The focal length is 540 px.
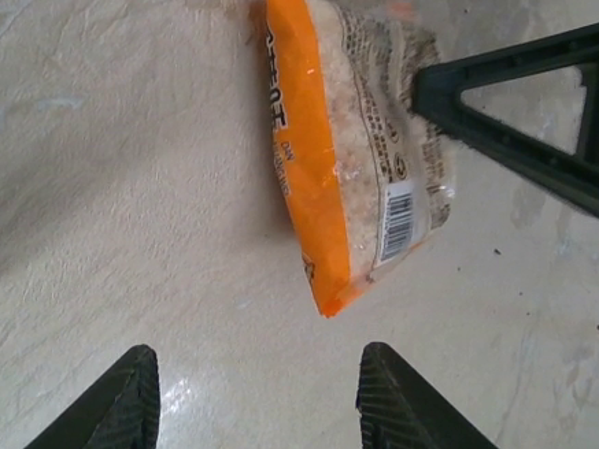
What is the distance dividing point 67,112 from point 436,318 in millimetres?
167

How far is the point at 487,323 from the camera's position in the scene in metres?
0.256

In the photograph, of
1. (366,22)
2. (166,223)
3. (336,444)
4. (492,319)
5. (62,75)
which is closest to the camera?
(62,75)

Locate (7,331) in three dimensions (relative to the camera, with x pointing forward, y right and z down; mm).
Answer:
(112, -63, 23)

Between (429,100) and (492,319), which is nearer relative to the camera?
(429,100)

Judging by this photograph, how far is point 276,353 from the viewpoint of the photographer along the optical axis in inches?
6.56

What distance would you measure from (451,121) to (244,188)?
70 millimetres

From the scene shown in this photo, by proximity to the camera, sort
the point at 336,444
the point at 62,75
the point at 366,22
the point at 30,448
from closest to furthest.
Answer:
the point at 30,448 → the point at 62,75 → the point at 366,22 → the point at 336,444

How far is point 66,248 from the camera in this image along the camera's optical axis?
11.9cm

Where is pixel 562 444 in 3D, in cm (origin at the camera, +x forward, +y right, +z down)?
(32.4, 14.8, 12.4)

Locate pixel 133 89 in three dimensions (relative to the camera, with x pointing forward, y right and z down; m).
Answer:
(0.128, -0.041, -0.033)

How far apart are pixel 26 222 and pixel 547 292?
27.0 cm

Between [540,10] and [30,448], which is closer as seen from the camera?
[30,448]

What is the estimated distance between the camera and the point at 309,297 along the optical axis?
0.573ft

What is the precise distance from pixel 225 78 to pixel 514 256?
0.608 feet

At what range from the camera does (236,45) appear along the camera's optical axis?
0.486ft

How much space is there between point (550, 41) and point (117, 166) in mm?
126

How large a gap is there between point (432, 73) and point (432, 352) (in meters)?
0.115

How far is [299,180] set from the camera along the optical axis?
0.147m

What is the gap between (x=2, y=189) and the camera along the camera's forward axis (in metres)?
0.108

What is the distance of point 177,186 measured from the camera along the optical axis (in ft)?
0.453

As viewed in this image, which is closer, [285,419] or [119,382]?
[119,382]

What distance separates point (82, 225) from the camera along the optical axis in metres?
0.121
